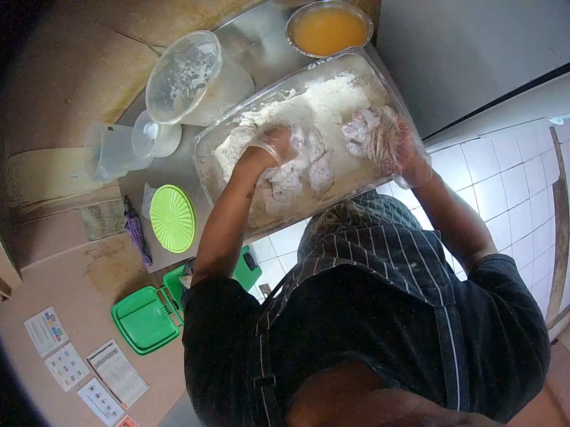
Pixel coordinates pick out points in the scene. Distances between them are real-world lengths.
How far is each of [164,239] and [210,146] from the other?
0.447 m

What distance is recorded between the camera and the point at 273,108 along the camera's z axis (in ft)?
1.760

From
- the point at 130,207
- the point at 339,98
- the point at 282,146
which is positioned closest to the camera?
the point at 282,146

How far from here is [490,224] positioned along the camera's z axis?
1131 millimetres

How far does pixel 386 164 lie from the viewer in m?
0.387

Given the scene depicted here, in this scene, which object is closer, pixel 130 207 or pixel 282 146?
pixel 282 146

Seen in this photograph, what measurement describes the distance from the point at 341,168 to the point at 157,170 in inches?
28.06

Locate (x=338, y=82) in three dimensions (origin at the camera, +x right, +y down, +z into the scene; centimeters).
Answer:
(13.2, -35.4, 50.1)

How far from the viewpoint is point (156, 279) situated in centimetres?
140.9

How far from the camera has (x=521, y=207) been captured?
979mm

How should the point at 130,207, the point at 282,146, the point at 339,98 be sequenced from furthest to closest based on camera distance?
the point at 130,207
the point at 339,98
the point at 282,146

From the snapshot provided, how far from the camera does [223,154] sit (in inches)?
25.07

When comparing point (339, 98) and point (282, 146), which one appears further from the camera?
point (339, 98)

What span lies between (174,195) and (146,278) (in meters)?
1.131

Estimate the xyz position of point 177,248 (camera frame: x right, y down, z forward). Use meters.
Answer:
(-0.424, 0.132, 0.774)

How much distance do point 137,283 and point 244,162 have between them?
63.74 inches

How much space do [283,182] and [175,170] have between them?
0.513 metres

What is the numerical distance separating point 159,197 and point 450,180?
174.6 cm

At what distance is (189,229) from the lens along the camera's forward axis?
733 mm

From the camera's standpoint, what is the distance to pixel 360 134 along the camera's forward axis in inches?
16.27

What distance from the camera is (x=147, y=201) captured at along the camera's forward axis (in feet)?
2.614

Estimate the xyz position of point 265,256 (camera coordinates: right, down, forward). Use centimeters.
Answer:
(-14.8, 31.3, 157.6)
